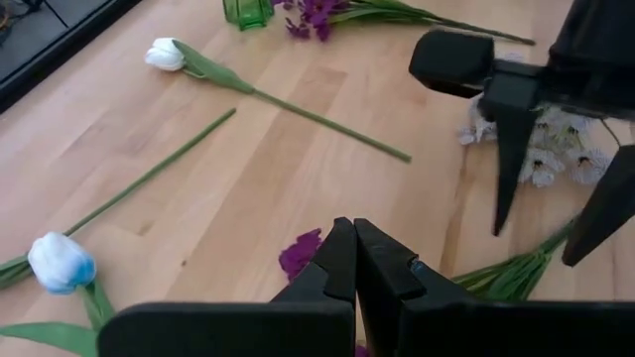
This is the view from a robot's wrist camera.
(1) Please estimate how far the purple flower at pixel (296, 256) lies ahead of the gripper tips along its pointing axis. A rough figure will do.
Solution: Roughly 12 cm
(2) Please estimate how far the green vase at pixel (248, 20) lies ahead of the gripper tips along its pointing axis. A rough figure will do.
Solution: Roughly 37 cm
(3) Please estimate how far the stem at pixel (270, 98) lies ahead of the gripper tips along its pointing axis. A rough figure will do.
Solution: Roughly 27 cm
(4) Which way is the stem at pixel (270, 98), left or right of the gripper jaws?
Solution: Left
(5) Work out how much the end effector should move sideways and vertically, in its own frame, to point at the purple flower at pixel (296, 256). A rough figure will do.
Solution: Left by 3 cm and down by 8 cm
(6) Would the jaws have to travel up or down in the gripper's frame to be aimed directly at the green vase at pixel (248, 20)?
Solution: Up
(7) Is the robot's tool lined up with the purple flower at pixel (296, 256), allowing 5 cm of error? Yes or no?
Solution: No
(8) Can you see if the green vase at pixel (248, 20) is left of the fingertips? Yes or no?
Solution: Yes
